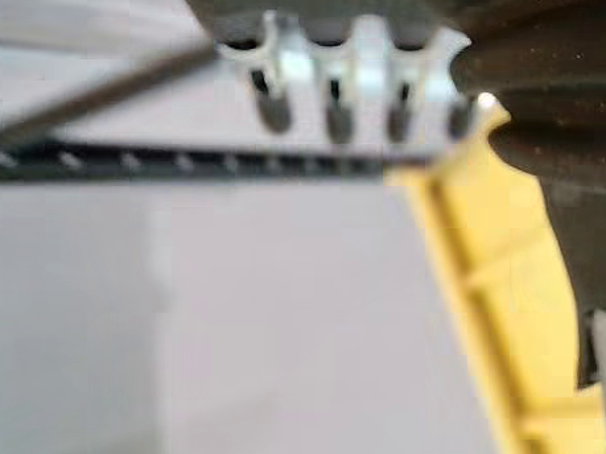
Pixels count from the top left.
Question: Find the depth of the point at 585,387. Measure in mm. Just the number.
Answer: 81

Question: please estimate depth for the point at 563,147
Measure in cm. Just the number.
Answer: 5.8

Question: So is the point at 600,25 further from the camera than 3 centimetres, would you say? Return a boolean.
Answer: true

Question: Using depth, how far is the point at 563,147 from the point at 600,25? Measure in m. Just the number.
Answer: 0.019

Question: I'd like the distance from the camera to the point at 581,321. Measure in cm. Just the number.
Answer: 7.5

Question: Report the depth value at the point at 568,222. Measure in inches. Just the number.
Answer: 2.7

